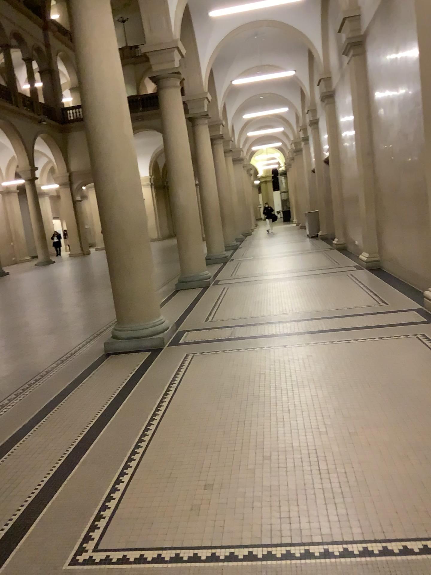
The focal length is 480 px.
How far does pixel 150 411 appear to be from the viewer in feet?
11.9

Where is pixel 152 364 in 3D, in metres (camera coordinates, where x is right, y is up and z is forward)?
(-0.61, -0.82, 4.75)

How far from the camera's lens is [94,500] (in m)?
2.55

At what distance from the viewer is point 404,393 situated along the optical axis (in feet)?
11.2

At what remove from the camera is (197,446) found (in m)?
3.00

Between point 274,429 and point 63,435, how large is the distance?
58.8 inches

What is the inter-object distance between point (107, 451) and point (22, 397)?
1.59 meters

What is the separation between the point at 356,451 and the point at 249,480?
0.65 metres

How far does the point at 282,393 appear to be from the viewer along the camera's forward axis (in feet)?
12.1

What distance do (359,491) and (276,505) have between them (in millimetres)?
415

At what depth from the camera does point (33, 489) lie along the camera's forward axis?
107 inches

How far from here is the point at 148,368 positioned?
463 cm

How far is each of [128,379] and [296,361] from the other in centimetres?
155

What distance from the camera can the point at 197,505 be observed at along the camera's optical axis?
2387 millimetres

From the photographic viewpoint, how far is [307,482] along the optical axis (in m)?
2.47

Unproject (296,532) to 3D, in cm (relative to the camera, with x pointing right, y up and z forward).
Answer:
(36, -111, 212)

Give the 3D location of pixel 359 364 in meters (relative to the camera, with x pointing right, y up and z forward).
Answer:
(1.24, -0.71, 4.10)
